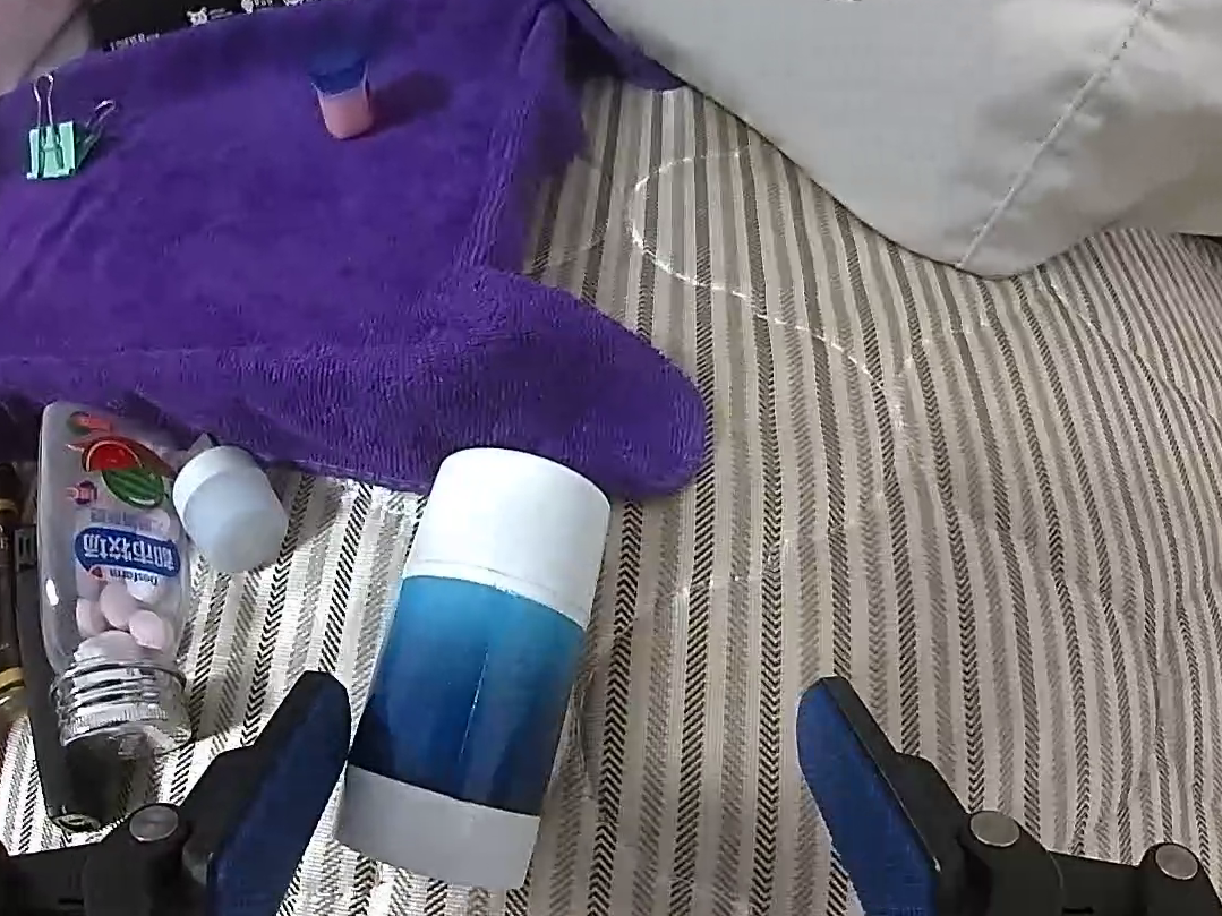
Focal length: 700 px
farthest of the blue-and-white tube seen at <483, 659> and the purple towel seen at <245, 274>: purple towel
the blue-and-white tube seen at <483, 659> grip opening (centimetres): 3
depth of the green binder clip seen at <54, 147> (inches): 9
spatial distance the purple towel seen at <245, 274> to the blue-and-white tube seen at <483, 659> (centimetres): 15
